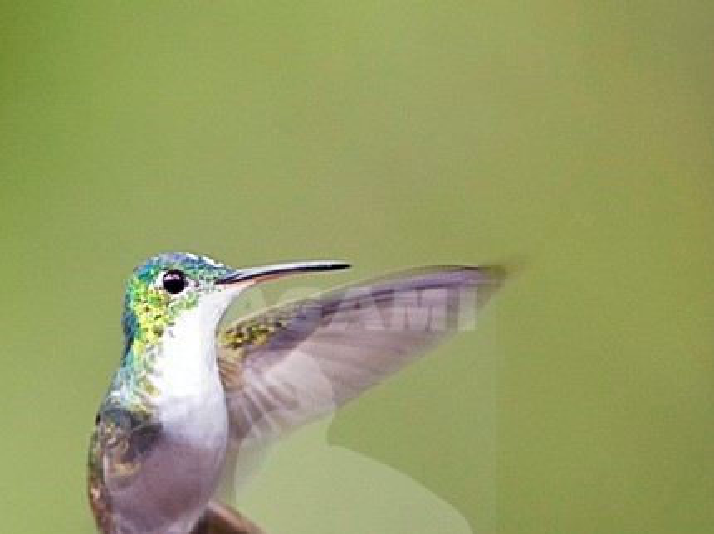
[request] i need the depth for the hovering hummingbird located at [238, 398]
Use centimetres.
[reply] Roughly 29.4 centimetres from the viewpoint.
